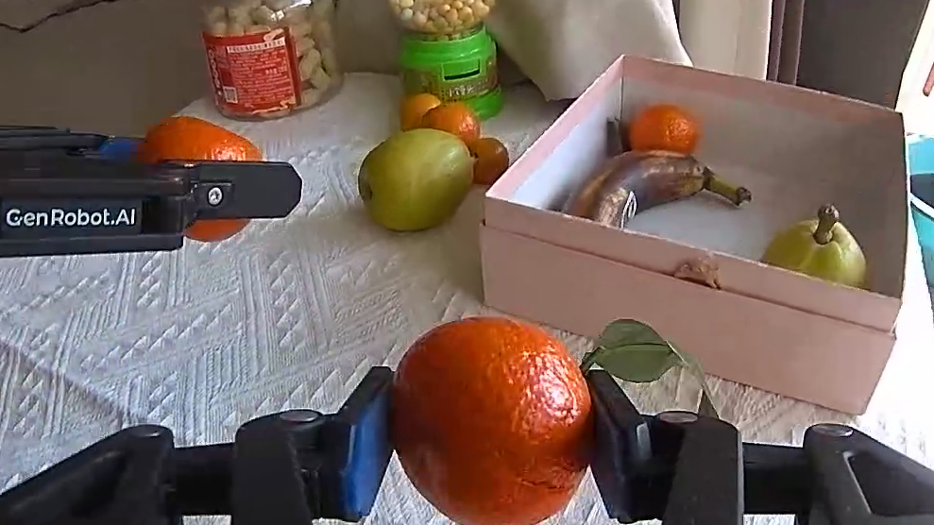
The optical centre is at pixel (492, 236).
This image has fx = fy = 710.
Operator: Can you work out the 3D position of the dark banana relative to the camera? Please use x right, y down, z forward and give the numbers in centimetres.
Robot: (8.5, -2.1, 40.1)
Operator: Tell me the coordinates of the pear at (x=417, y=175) in the camera's frame of reference, where the axes are x right, y down, z forward, in centimetres.
Robot: (-3.8, -2.5, 39.9)
